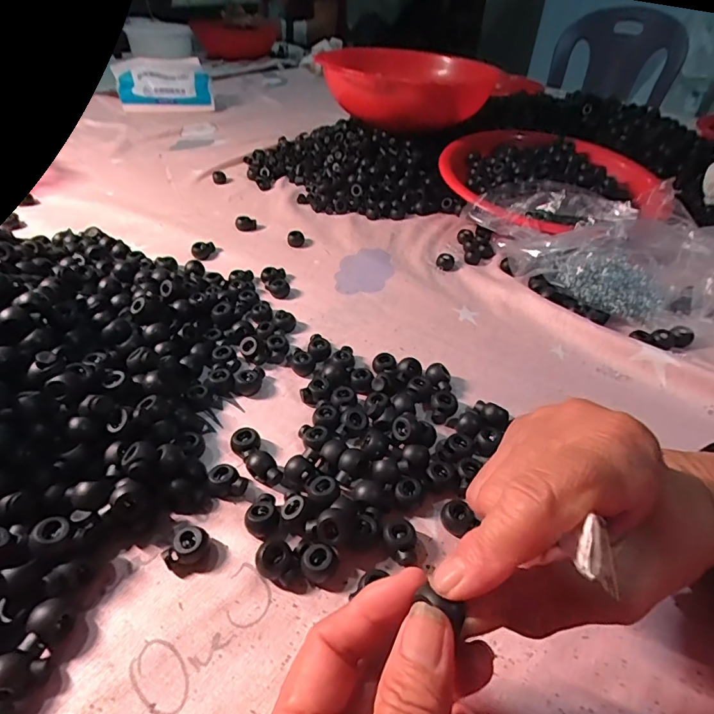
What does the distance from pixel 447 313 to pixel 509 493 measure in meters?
0.255

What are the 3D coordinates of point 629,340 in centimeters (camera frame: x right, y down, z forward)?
(21.0, -1.3, 35.3)

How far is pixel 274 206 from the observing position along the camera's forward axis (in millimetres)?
538

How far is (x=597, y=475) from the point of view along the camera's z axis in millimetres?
151

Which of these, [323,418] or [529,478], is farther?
[323,418]

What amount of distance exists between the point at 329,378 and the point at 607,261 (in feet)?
0.889

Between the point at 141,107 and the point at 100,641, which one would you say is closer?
the point at 100,641

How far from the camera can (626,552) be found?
0.165 m

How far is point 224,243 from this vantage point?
46.7cm

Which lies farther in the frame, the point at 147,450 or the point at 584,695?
the point at 147,450

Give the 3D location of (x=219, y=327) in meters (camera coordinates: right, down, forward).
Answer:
(-0.106, -0.023, 0.353)

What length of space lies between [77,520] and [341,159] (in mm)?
511

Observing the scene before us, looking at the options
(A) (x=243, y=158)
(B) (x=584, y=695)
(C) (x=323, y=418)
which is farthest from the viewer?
(A) (x=243, y=158)

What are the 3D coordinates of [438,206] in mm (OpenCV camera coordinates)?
(97, -181, 547)

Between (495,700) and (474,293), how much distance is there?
12.19 inches

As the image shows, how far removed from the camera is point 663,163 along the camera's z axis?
2.118ft

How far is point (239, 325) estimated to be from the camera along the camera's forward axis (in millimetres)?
353

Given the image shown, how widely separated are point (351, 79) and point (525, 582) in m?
0.541

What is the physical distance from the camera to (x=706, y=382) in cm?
32.8

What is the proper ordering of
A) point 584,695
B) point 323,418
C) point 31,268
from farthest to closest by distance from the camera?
point 31,268 > point 323,418 > point 584,695

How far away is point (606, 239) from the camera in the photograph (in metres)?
0.391

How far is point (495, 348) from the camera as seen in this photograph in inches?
14.16

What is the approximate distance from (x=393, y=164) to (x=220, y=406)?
0.398 meters
